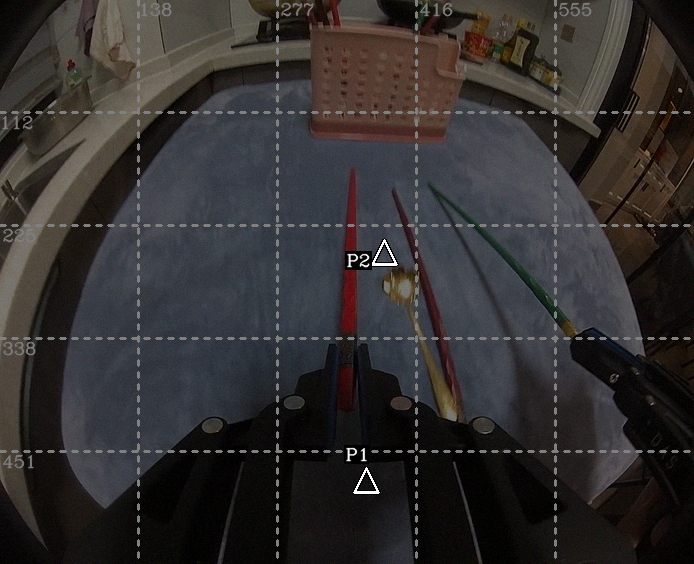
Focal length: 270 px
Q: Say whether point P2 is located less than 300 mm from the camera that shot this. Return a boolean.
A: True
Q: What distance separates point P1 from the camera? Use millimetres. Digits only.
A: 133
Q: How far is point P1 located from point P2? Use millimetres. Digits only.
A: 172
